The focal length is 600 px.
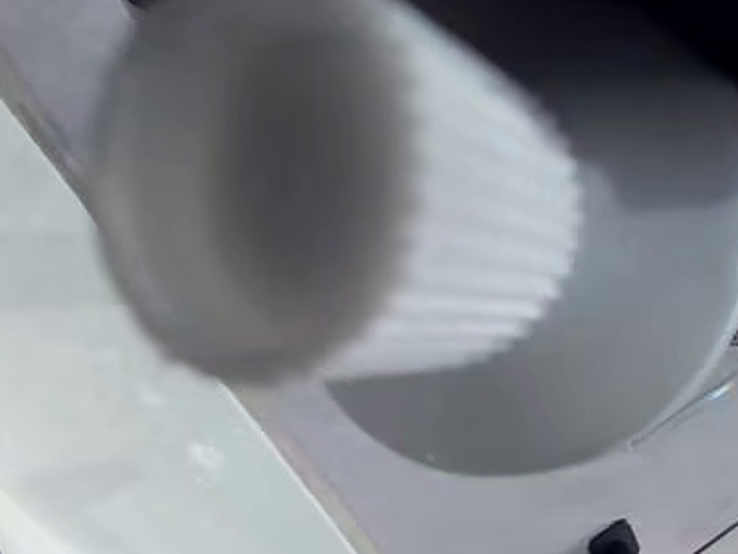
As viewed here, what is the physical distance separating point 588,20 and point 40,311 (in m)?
0.353

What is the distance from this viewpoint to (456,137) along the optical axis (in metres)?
0.044

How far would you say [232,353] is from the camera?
0.051 metres

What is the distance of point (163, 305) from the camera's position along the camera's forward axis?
0.187ft

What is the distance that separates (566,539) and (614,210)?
2.230 feet

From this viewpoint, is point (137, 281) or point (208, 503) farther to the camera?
point (208, 503)

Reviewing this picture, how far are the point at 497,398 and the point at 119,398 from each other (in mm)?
342

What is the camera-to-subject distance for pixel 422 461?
0.075 metres

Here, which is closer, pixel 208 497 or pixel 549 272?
pixel 549 272

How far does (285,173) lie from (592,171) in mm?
29

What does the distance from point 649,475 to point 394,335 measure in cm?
71.9

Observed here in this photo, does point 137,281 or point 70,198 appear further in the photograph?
point 70,198

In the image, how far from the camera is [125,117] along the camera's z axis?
52 mm

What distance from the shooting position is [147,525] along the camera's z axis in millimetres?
371

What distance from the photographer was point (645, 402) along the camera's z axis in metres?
0.066

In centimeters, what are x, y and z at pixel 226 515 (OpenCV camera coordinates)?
(-8.8, 15.0, 39.2)

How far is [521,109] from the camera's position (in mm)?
51

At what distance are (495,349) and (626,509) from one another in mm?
705

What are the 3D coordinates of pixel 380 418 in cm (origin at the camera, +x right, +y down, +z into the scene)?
(0.2, 1.7, 7.2)

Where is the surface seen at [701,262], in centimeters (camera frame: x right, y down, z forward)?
(3.5, -0.2, 5.9)

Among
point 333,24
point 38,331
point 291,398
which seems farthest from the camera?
point 291,398

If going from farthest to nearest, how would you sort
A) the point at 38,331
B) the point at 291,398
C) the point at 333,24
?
the point at 291,398 → the point at 38,331 → the point at 333,24

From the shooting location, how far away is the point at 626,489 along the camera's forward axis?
2.106 feet
